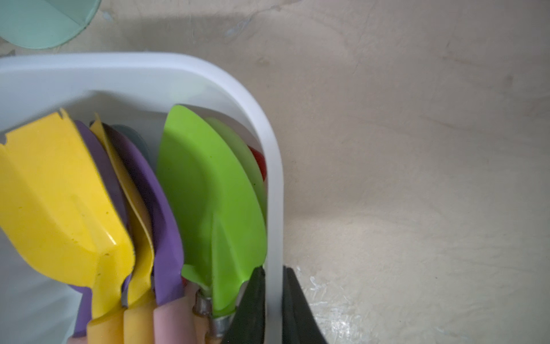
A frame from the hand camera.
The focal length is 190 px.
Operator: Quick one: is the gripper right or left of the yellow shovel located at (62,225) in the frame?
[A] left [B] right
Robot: [B]
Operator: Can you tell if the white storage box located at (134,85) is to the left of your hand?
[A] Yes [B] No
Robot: [A]
